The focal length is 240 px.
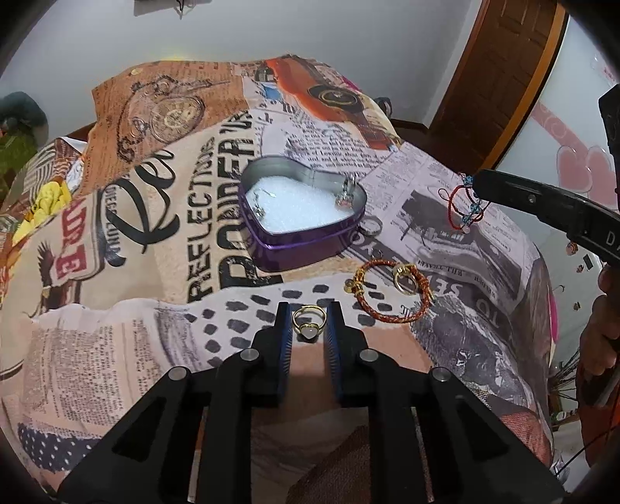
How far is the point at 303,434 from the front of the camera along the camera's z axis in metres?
0.08

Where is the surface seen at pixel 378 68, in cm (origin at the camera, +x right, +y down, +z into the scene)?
(48.4, -129.4, 128.8)

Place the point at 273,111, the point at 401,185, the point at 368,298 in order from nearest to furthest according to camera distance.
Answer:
1. the point at 368,298
2. the point at 401,185
3. the point at 273,111

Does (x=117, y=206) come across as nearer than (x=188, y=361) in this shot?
No

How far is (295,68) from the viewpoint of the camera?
577mm

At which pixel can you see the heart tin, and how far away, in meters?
[302, 217], 0.169 meters

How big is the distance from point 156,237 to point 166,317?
3.49 inches

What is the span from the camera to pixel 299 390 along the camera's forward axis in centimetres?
9.9

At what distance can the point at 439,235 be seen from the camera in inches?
8.16

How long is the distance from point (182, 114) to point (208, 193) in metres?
0.35

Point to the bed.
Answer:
(116, 349)

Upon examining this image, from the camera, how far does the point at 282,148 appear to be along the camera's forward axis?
0.26 metres

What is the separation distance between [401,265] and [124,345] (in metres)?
0.20

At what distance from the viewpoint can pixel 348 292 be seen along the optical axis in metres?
0.15

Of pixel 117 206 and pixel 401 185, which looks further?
pixel 401 185

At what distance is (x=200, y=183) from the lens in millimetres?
204

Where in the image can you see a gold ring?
(309,323)

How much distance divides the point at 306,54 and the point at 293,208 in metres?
1.47

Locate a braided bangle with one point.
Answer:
(391, 289)

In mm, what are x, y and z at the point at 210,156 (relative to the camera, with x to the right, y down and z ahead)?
(-107, -99, 225)

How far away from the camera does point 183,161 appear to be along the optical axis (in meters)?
0.25
